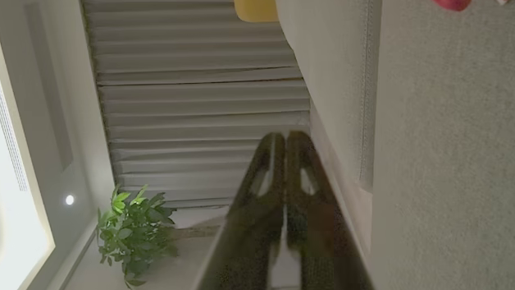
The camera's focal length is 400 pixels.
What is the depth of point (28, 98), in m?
3.254
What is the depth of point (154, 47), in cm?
373.7
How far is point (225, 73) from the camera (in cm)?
384.7
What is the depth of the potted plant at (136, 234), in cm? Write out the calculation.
Actual size ≈ 75.2 cm
Endpoints: (133, 194), (141, 283)
Size in the image = √((141 − 133)² + (283 − 194)²) = 89 px
Distance from the camera = focal length × actual size / size in the image = 400 × 75.2 / 89 = 338.0 cm
